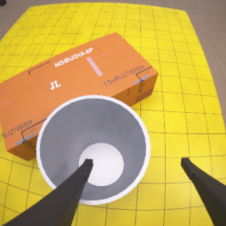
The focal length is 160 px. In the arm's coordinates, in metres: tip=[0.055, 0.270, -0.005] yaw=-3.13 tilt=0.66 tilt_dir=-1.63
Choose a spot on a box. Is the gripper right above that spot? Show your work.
Box: pixel (67, 81)
Spot straight below the gripper: (137, 164)
Error right in the picture ≈ -0.084 m
Error up in the picture ≈ 0.100 m
Picture right, in the arm's axes = (cos(yaw), sin(yaw)) = (cos(-3.13), sin(-3.13)) = (-1.000, -0.012)
Picture up, in the arm's axes = (-sin(yaw), cos(yaw)) = (0.012, -1.000)
Move = error right * picture right + error up * picture up = -0.084 * (-1.000, -0.012) + 0.100 * (0.012, -1.000) = (0.085, -0.099) m
New position = tip + move = (0.055, 0.270) + (0.085, -0.099) = (0.140, 0.171) m
Distance to move = sqrt(0.085^2 + (-0.099)^2) = 0.130 m
Lined up (within 0.02 m)? 0.130 >= 0.02, so no
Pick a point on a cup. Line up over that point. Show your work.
Cup: pixel (98, 140)
Spot straight below the gripper: (137, 164)
Error right in the picture ≈ -0.043 m
Error up in the picture ≈ 0.040 m
Picture right, in the arm's axes = (cos(yaw), sin(yaw)) = (cos(-3.13), sin(-3.13)) = (-1.000, -0.012)
Picture up, in the arm's axes = (-sin(yaw), cos(yaw)) = (0.012, -1.000)
Move = error right * picture right + error up * picture up = -0.043 * (-1.000, -0.012) + 0.040 * (0.012, -1.000) = (0.043, -0.039) m
New position = tip + move = (0.055, 0.270) + (0.043, -0.039) = (0.098, 0.231) m
Distance to move = sqrt(0.043^2 + (-0.039)^2) = 0.058 m
Lined up before moving (within 0.02 m)? 0.058 >= 0.02, so no
